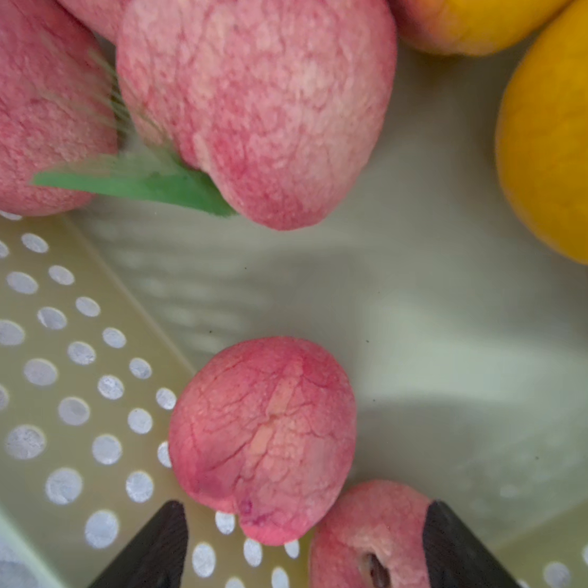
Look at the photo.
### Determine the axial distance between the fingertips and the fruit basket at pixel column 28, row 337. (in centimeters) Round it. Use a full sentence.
Measured along the approach axis, the fingertips are short of the fruit basket at pixel column 28, row 337 by 4 centimeters.

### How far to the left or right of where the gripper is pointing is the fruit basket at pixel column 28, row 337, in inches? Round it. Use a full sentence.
In the left-right direction, the fruit basket at pixel column 28, row 337 is displaced from the claw by 4 inches to the left.

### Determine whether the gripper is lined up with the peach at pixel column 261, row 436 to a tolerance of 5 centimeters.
Yes

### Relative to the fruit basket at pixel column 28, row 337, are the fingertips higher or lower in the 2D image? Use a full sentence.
The fingertips are lower in the 2D image.

